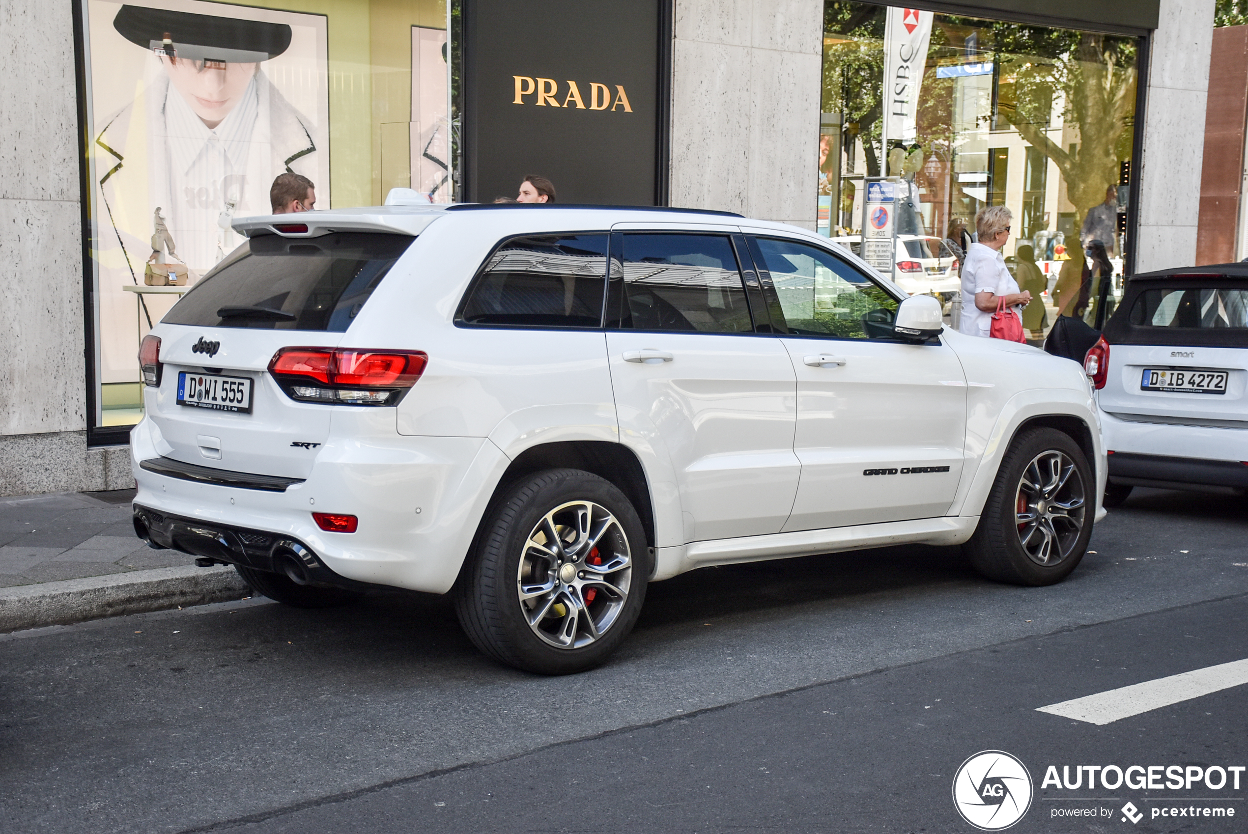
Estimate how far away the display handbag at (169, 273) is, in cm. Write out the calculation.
Endpoints: (144, 273), (188, 275)
True size ~ 30.9 cm
Apparent size = sqrt((188 - 144)**2 + (275 - 273)**2) = 44 px
Focal length ~ 1350 px
Depth = focal length * true size / apparent size = 1350 * 30.9 / 44 = 948.1 cm
